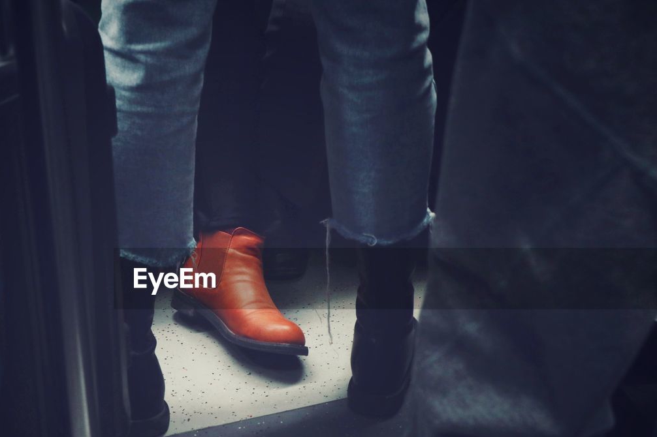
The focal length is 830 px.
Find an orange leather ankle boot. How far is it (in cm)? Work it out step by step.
Position in the image: (238, 295)
Opposite edges: (199, 240), (284, 353)
Span in pixels = √((284 − 199)² + (353 − 240)²) = 141 px
Physical span ≈ 21.6 cm
Distance = focal length × physical span / span in pixels = 830 × 21.6 / 141 = 127.1 cm
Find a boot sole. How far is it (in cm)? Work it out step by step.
Position in the image: (226, 332)
Opposite edges: (172, 300), (307, 353)
Span in pixels = √((307 − 172)² + (353 − 300)²) = 145 px
Physical span ≈ 22.3 cm
Distance = focal length × physical span / span in pixels = 830 × 22.3 / 145 = 127.6 cm
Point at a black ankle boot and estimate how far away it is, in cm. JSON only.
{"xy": [142, 362], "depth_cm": 104.5}
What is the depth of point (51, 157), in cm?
72.2
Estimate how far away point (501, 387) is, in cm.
66.8
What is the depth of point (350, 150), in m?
1.024
